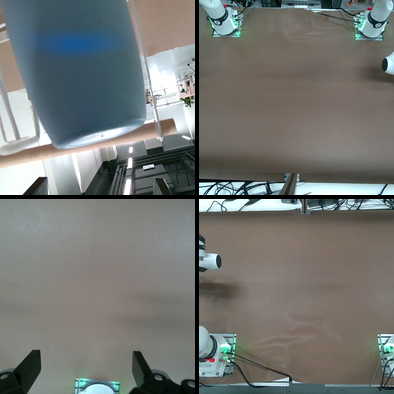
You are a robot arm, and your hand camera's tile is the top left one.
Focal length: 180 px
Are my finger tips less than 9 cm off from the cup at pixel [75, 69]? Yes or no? No.
